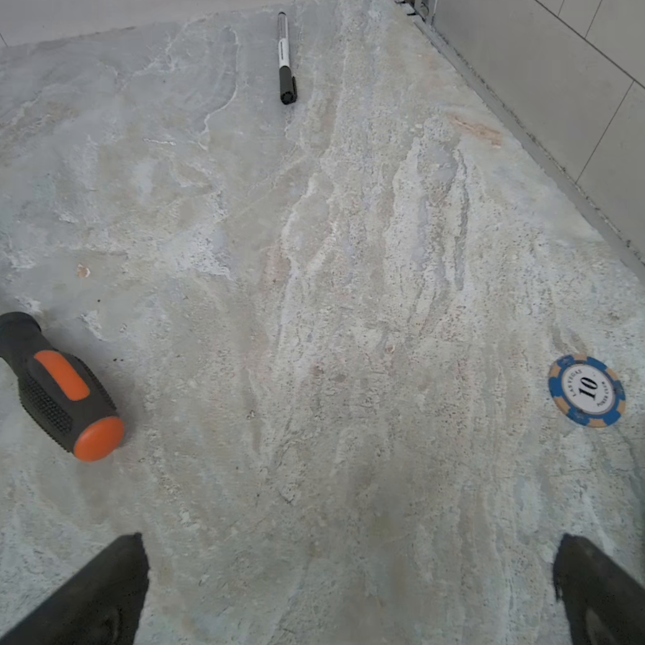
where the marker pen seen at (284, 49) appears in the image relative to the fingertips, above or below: above
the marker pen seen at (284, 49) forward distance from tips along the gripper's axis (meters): 0.382
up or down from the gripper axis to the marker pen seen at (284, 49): up
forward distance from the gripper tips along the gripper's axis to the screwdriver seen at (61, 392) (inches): 3.5
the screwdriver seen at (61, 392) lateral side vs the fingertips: left
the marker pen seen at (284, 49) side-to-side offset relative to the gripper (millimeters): left: 70
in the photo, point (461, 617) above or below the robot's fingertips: below
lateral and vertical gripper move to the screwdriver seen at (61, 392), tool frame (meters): left: 0.135, then down: 0.029
